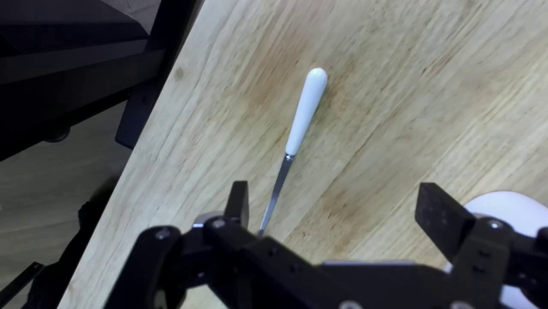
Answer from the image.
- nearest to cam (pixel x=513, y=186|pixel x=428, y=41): Pixel x=428, y=41
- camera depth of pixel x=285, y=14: 19.4 cm
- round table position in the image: Not in this picture
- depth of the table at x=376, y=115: 21.6 cm
